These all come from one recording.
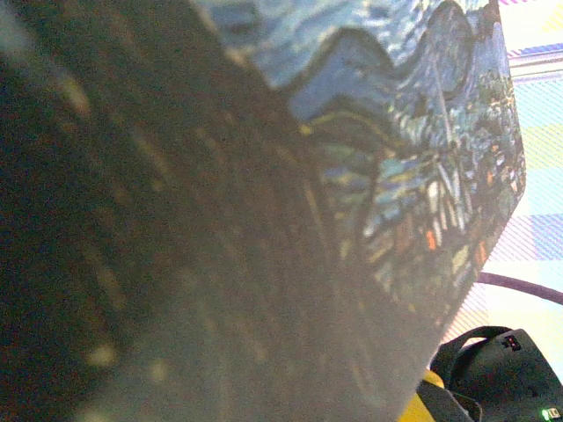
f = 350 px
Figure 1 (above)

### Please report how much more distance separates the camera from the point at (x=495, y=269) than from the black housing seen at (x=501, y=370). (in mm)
~447 millimetres.

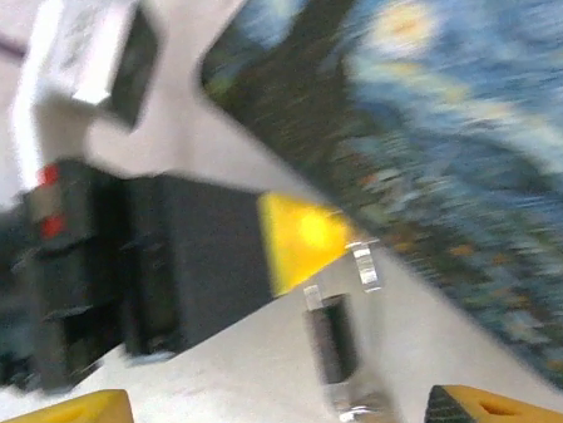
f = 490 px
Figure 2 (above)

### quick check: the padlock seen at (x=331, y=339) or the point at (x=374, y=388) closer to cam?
The padlock seen at (x=331, y=339).

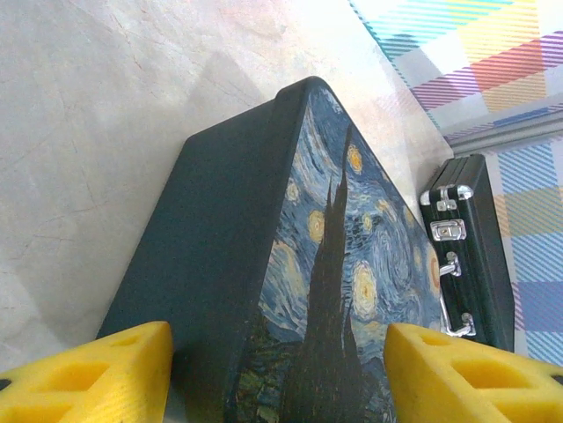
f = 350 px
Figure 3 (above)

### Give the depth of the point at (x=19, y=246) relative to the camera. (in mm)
~115 millimetres.

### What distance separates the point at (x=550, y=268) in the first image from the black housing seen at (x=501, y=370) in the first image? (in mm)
~564 millimetres.

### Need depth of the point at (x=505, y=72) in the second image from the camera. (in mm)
~148 millimetres.

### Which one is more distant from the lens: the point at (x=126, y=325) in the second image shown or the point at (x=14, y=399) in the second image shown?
The point at (x=14, y=399) in the second image shown.

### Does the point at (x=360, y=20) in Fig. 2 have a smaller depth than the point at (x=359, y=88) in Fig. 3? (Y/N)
Y.

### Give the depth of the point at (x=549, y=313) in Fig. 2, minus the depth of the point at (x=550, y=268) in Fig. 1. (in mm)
-501 millimetres.

